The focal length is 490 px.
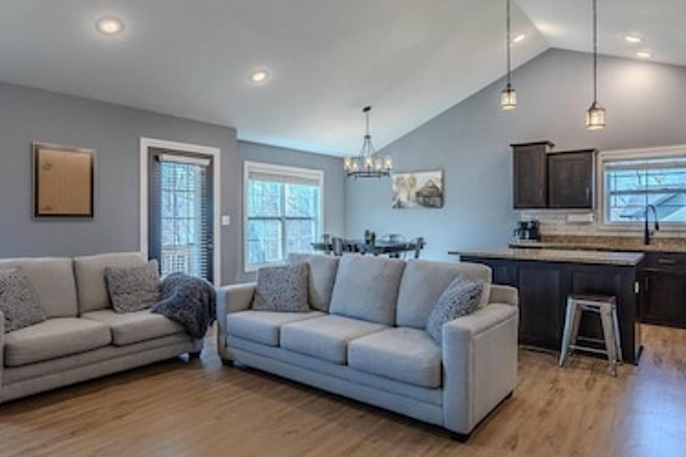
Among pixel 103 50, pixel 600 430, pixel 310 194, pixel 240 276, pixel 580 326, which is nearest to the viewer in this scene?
pixel 600 430

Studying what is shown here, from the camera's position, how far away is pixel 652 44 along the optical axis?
5552mm

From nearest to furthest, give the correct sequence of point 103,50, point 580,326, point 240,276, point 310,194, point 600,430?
point 600,430
point 103,50
point 580,326
point 240,276
point 310,194

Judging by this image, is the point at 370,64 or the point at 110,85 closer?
the point at 110,85

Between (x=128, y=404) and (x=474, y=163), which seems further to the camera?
(x=474, y=163)

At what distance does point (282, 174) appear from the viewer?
7741 millimetres

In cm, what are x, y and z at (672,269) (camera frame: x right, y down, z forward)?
(358, 44, 580)

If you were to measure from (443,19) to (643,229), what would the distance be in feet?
11.9

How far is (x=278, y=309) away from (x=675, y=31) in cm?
452

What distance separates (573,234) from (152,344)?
5438mm

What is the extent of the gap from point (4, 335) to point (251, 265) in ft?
13.7

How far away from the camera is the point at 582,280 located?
4.56 m

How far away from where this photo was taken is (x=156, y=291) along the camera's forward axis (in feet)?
14.0

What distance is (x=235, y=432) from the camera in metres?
2.93

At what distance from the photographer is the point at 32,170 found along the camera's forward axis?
422 cm

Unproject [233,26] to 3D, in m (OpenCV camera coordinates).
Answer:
(-0.97, -1.76, 4.17)

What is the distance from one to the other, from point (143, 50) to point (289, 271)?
7.56ft

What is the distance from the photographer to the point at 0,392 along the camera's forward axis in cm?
307

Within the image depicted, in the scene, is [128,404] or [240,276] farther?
[240,276]

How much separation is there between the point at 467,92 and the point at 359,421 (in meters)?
5.70

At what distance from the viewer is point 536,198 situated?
22.5ft

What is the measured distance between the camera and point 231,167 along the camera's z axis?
20.3ft

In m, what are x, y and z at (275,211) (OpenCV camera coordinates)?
(-1.11, -0.28, 7.76)
